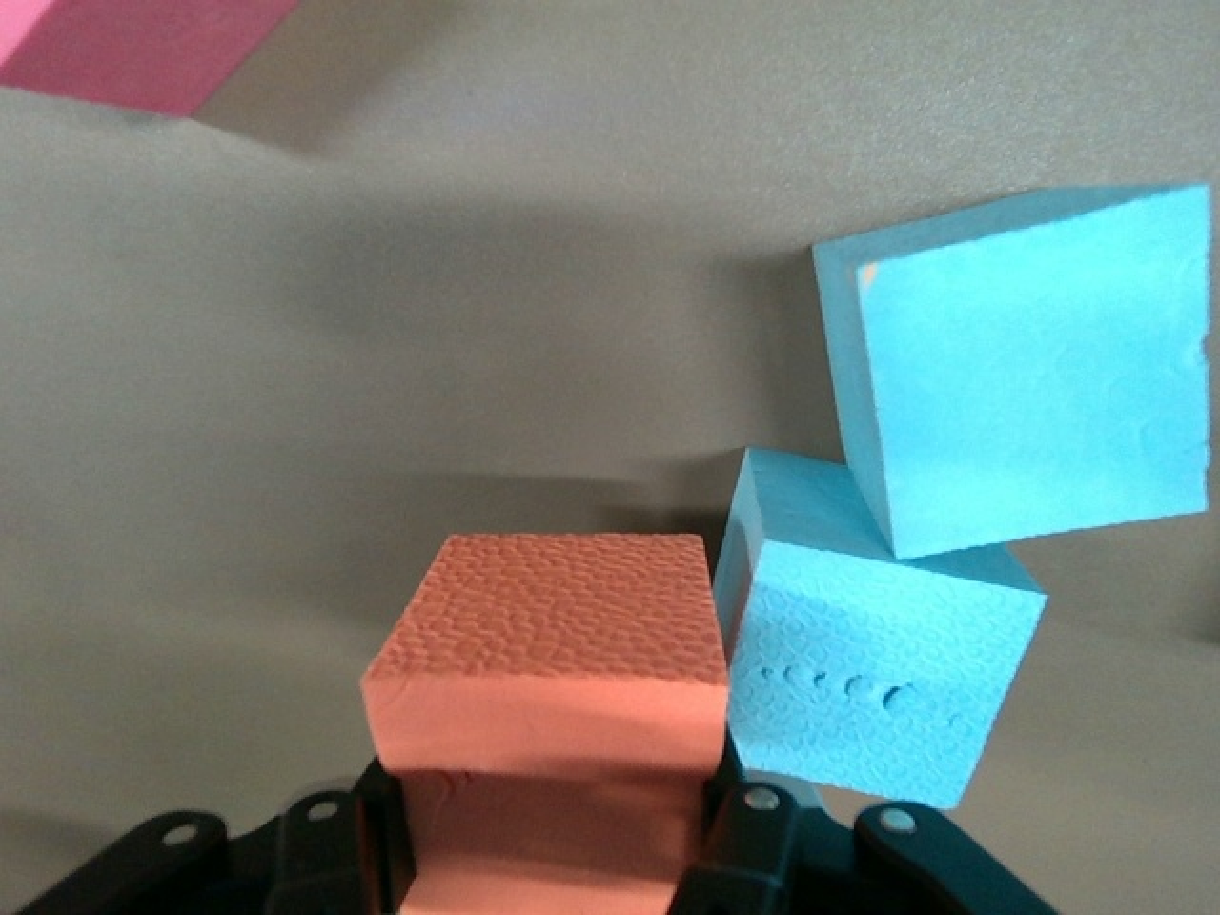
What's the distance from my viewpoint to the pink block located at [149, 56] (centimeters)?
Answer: 16.6 cm
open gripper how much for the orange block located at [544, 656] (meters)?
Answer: 0.058 m
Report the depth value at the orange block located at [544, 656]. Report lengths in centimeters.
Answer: 12.6 cm
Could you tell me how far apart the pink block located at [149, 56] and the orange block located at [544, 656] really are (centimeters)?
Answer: 16.2 cm
